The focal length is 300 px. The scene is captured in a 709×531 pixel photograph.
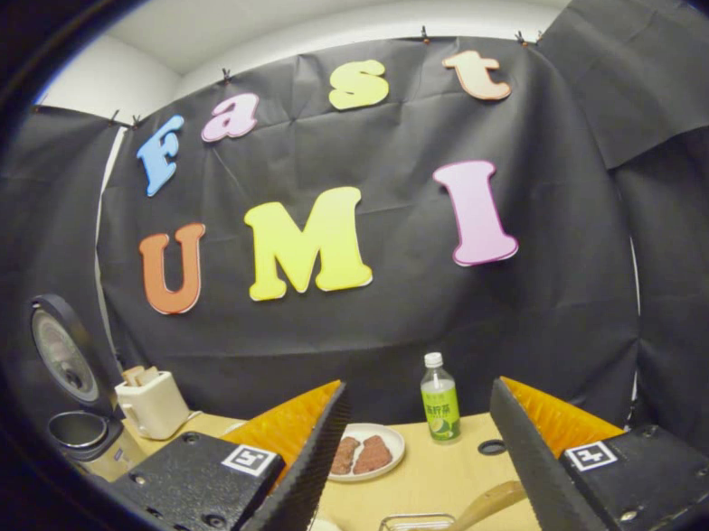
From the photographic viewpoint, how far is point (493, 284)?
627 mm

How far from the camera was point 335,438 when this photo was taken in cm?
11.0

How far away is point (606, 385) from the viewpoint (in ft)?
1.702

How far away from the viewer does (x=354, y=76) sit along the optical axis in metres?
0.749

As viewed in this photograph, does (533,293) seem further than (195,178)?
No

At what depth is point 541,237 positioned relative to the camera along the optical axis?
0.610 meters

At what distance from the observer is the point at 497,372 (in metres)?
0.613

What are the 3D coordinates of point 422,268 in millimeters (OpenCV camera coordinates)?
(159, 8, 663)

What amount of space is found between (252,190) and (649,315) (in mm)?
1186

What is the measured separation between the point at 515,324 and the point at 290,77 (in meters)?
1.130

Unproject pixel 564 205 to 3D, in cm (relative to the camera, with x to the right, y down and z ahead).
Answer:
(53.3, -18.6, 58.8)

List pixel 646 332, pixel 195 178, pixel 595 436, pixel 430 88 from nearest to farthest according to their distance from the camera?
pixel 595 436 < pixel 646 332 < pixel 430 88 < pixel 195 178

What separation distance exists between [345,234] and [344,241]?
21mm

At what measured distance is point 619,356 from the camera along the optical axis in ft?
1.660

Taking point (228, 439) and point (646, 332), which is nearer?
point (228, 439)

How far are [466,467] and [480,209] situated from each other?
0.618 meters

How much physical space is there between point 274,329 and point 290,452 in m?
0.690

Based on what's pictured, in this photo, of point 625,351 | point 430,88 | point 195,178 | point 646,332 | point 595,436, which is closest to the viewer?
point 595,436

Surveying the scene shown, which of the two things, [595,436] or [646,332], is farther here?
[646,332]

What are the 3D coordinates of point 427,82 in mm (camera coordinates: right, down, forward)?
(188, -648, 708)

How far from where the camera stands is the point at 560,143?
1.926ft

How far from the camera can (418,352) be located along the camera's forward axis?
0.652m

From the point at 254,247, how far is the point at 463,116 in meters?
0.712
